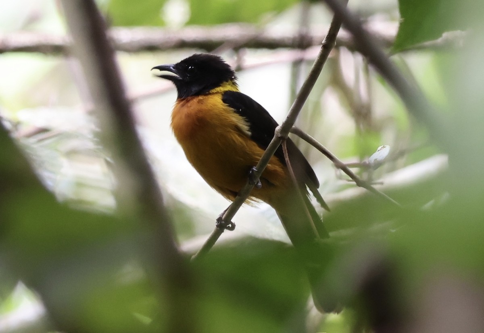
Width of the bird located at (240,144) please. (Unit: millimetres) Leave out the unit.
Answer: 52
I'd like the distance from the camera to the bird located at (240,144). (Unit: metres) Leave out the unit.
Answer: 0.461
